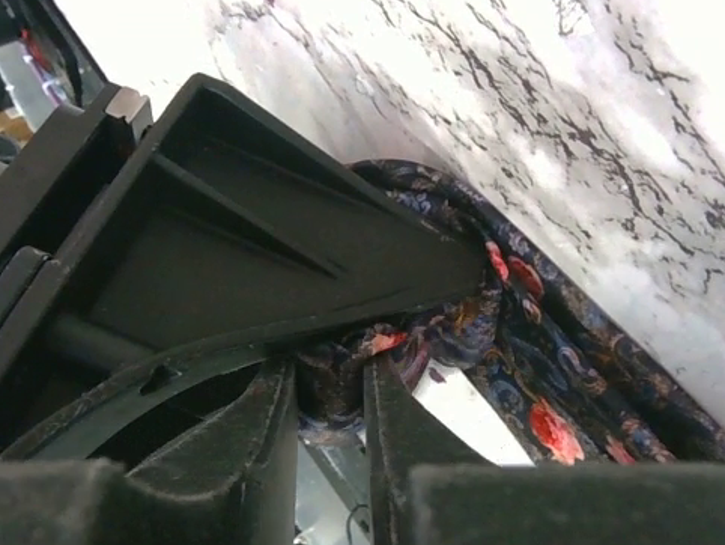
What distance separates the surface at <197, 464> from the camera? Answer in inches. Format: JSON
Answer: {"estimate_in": 3}
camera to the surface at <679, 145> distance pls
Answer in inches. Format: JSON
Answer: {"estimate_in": 4}
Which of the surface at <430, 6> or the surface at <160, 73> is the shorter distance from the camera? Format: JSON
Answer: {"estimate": "surface at <430, 6>"}
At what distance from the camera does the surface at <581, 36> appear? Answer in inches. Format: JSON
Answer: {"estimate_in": 4}
